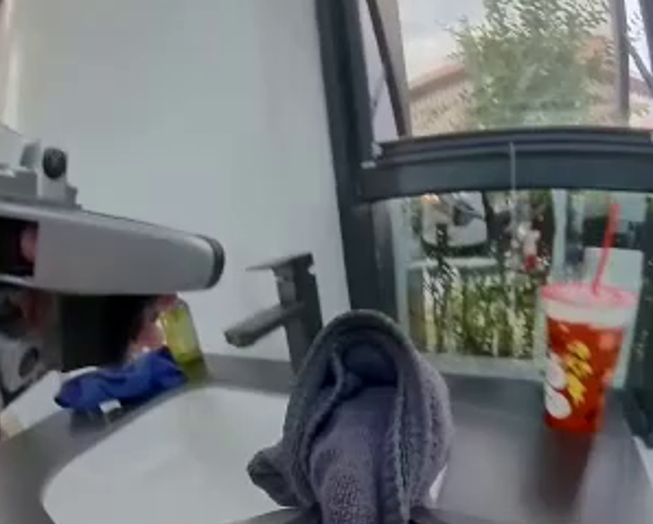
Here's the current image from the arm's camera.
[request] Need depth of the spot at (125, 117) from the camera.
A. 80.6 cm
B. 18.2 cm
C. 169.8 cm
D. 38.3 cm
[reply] A.
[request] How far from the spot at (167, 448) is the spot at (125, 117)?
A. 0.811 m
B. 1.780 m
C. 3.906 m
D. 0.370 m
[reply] A.
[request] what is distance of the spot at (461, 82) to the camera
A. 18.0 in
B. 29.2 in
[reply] B.
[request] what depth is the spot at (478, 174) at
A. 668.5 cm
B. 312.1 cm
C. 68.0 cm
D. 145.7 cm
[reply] C.
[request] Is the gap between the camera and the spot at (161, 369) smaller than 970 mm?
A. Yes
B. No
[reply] A.
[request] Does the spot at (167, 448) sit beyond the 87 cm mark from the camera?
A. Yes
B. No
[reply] B.
